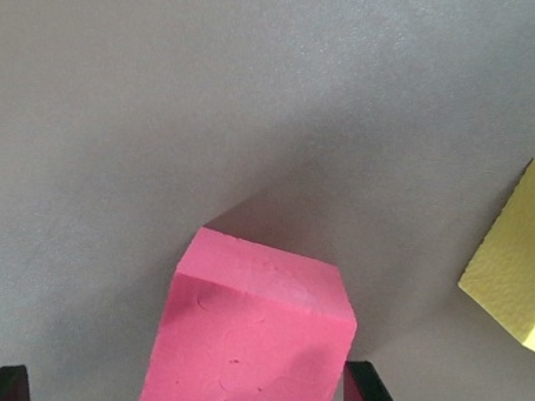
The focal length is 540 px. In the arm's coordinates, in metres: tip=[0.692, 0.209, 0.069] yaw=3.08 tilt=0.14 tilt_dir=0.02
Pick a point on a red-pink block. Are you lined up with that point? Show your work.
Red-pink block: at (257, 327)
Going straight down, the gripper lands at: (195, 353)
Offset right in the picture ≈ 0.020 m
Offset up in the picture ≈ 0.009 m
Picture right, in the arm's axes = (cos(yaw), sin(yaw)) = (cos(3.08), sin(3.08)) = (-0.998, 0.062)
Picture up, in the arm's axes = (-sin(yaw), cos(yaw)) = (-0.062, -0.998)
Move = offset right × picture right + offset up × picture up = 0.020 × (-0.998, 0.062) + 0.009 × (-0.062, -0.998) = (-0.021, -0.008) m
New position = tip + move = (0.692, 0.209) + (-0.021, -0.008) = (0.671, 0.201) m
Length of the move = √((-0.021)² + (-0.008)²) = 0.022 m
Lined up (within 0.02 m)? 0.022 ≥ 0.02, so no
